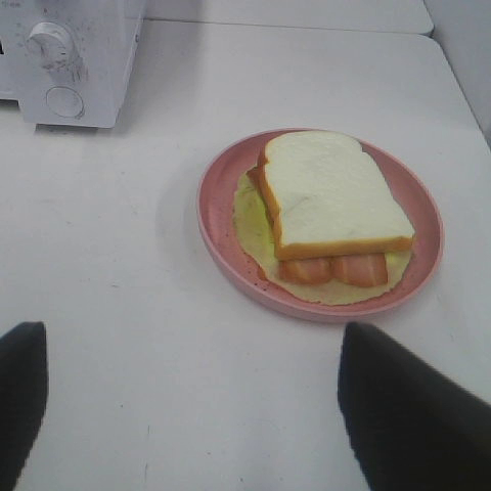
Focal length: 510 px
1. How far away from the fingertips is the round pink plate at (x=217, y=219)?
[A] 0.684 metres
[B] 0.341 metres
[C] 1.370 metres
[B] 0.341 metres
